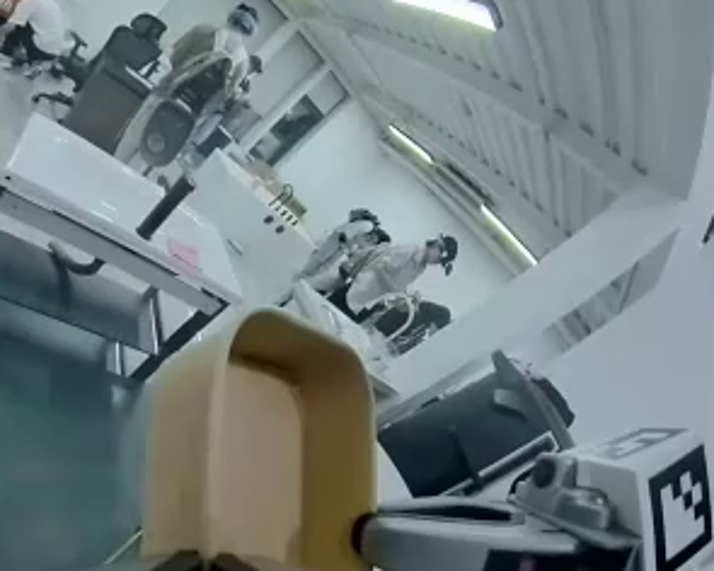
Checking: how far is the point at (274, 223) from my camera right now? Roughly 372 cm from the viewpoint.
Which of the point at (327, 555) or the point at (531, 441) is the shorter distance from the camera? The point at (327, 555) is closest.
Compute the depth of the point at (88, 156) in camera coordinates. Close to 80 cm.
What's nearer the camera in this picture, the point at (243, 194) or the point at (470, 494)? The point at (470, 494) is closer to the camera.
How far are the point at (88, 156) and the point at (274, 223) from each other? roughly 294 cm
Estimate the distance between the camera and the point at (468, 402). The depth is 141 cm.
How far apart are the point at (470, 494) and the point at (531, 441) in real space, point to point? Straight line: 28 cm.
